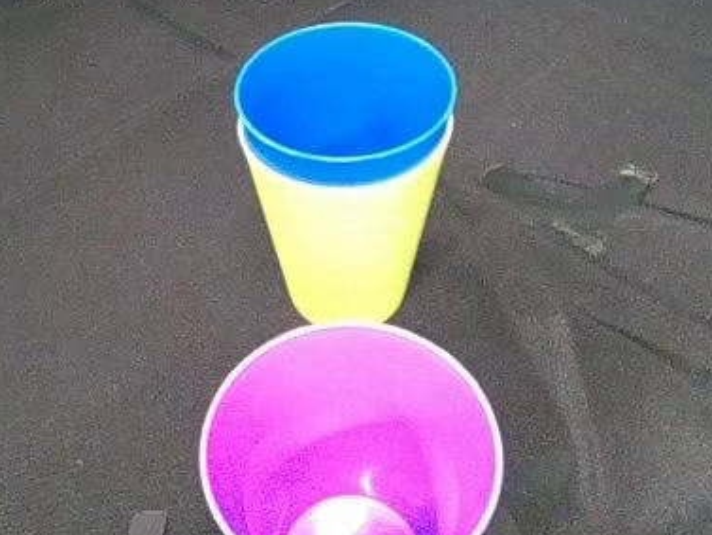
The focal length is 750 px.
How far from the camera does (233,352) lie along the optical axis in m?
0.269

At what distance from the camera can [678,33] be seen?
392mm

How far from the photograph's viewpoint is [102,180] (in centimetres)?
32.6

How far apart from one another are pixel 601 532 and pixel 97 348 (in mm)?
182

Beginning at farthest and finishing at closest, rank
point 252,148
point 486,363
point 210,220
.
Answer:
point 210,220, point 486,363, point 252,148

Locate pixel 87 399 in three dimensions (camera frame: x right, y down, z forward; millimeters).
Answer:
(-96, 47, 256)

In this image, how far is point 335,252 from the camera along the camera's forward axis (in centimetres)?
23.1

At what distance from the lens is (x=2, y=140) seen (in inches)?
13.51

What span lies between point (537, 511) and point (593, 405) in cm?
4.4

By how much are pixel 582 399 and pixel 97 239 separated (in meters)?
0.198

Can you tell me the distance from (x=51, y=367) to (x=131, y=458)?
5.1 centimetres

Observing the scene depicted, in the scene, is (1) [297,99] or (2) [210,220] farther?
(2) [210,220]

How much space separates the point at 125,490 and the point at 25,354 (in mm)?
71

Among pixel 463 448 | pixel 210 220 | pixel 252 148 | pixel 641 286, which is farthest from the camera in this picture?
pixel 210 220

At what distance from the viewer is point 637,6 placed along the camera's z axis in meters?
0.407

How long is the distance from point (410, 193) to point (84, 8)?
0.954 ft

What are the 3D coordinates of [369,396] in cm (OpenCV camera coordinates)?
(0.3, 3.2, 18.8)

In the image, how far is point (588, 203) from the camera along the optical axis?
317mm

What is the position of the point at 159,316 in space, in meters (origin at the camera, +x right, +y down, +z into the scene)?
(-0.075, 0.019, 0.279)

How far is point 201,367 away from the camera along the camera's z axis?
0.265 metres

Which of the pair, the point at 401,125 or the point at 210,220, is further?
the point at 210,220

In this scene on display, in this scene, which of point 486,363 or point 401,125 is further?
point 486,363

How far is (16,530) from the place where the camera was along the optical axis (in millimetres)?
226
